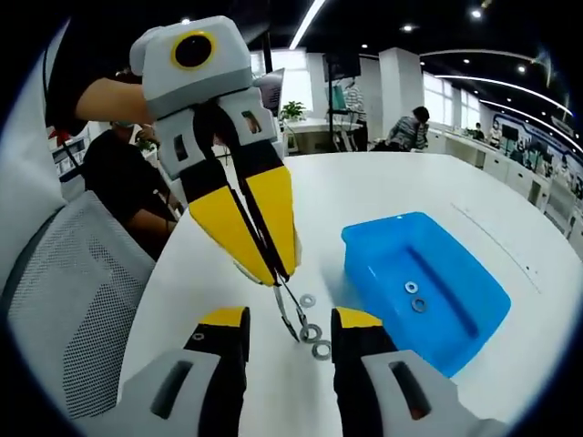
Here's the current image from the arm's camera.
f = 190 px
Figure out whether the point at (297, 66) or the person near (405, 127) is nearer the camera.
the person near (405, 127)
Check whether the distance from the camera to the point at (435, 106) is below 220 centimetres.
no
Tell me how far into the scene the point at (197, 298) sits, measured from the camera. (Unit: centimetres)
about 18.7 centimetres
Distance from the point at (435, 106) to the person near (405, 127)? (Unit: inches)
about 144.1 inches
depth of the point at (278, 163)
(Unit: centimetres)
about 9.2 centimetres
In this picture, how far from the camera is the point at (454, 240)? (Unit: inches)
about 6.1 inches
